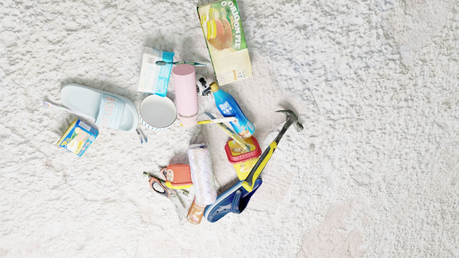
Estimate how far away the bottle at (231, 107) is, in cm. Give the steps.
Opposite edges: (210, 83), (250, 136)
Actual size ≈ 21.8 cm
Apparent size = √((250 − 210)² + (136 − 83)²) = 66 px
Focal length ≈ 330 px
Depth = focal length × actual size ÷ apparent size = 330 × 21.8 ÷ 66 = 109.0 cm
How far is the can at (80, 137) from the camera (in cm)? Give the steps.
Opposite edges: (87, 124), (69, 150)
Actual size ≈ 10.1 cm
Apparent size = √((87 − 69)² + (150 − 124)²) = 32 px
Depth = focal length × actual size ÷ apparent size = 330 × 10.1 ÷ 32 = 104.2 cm
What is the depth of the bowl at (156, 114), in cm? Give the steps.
Opposite edges: (139, 112), (177, 112)
Actual size ≈ 11.8 cm
Apparent size = 177 − 139 = 38 px
Depth = focal length × actual size ÷ apparent size = 330 × 11.8 ÷ 38 = 102.5 cm
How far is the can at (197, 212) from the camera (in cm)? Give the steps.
Opposite edges: (196, 197), (187, 219)
Actual size ≈ 8.6 cm
Apparent size = √((196 − 187)² + (219 − 197)²) = 24 px
Depth = focal length × actual size ÷ apparent size = 330 × 8.6 ÷ 24 = 118.2 cm
